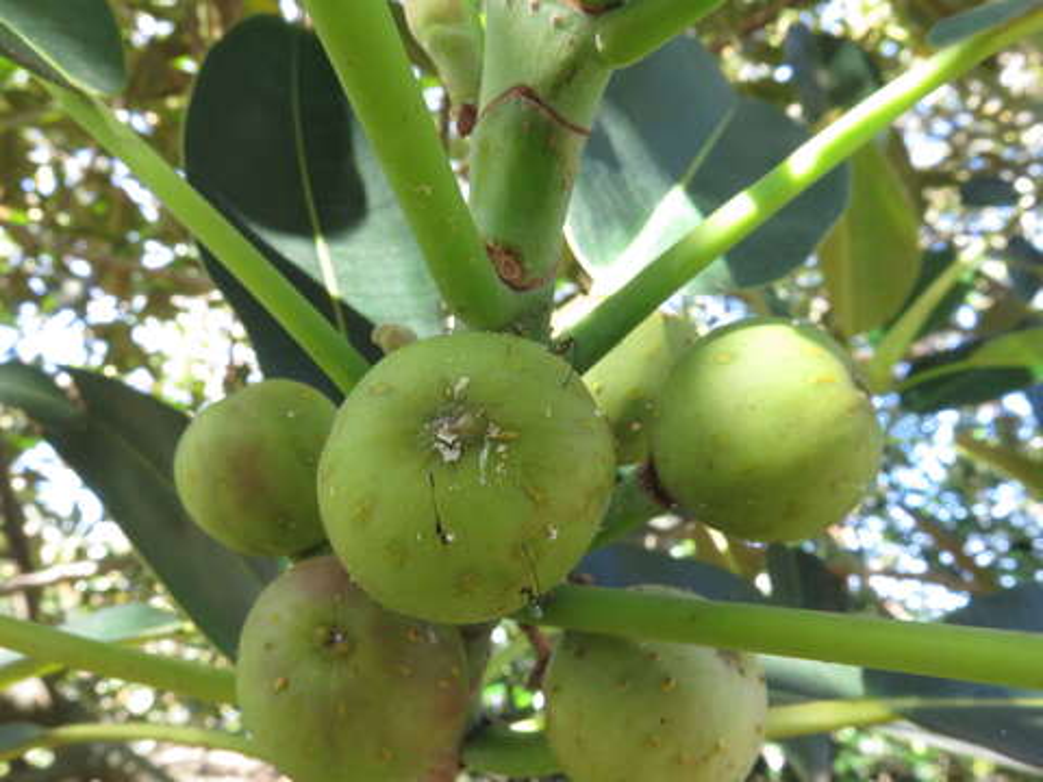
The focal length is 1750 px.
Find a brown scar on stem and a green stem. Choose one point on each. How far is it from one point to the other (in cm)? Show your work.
Brown scar on stem: at (537, 105), depth ≈ 15.4 cm
Green stem: at (220, 240), depth ≈ 15.5 cm
Offset across the image ≈ 3.0 cm
Depth offset = 15.5 - 15.4 = 0.1 cm
Total distance = √(offset across the image² + depth offset²) = √(3.0² + 0.1²) = 3.0 cm
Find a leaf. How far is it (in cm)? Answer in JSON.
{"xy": [303, 194], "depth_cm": 21.1}
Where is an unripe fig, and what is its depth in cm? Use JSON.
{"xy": [466, 476], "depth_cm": 12.9}
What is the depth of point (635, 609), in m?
0.146
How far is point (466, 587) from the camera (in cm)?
13.0
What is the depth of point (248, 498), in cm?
16.1
